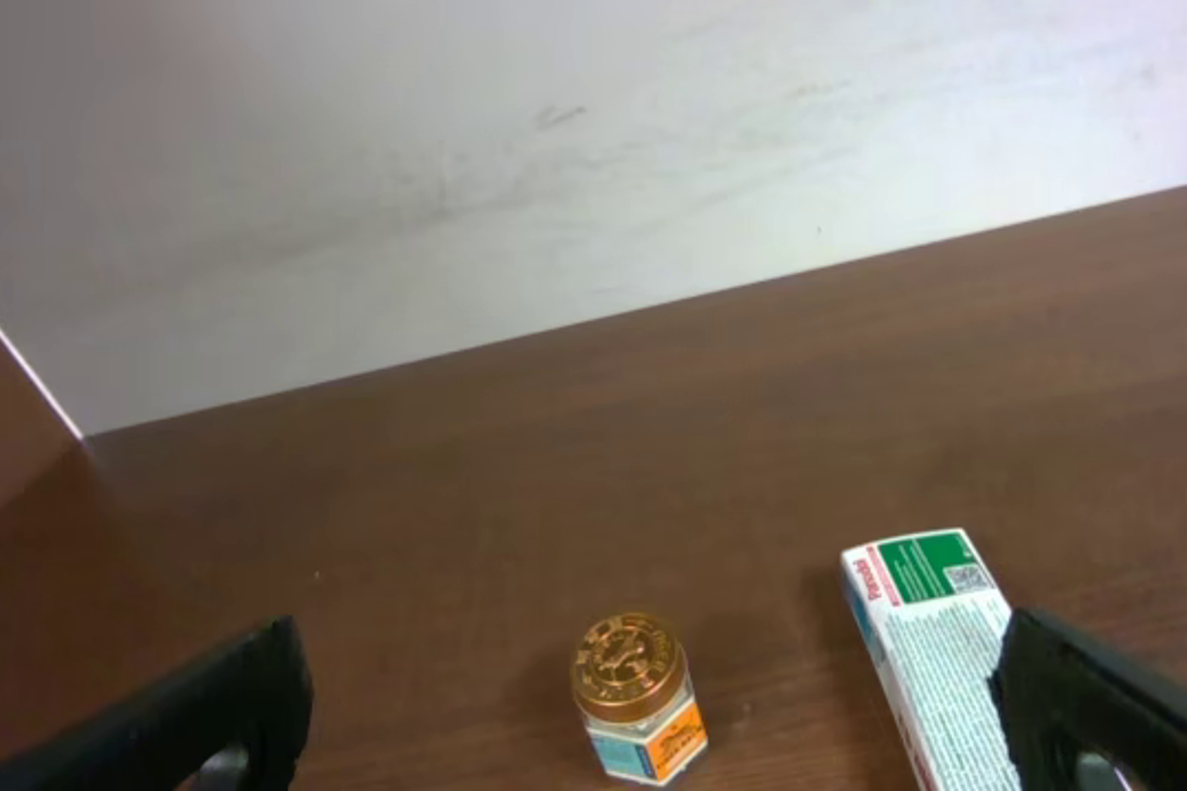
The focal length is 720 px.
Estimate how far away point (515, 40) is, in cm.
52.9
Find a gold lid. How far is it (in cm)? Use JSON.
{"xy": [629, 658], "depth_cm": 24.1}
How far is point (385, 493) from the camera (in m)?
0.467
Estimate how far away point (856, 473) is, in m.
0.381
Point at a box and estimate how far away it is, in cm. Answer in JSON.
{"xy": [928, 605], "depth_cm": 26.2}
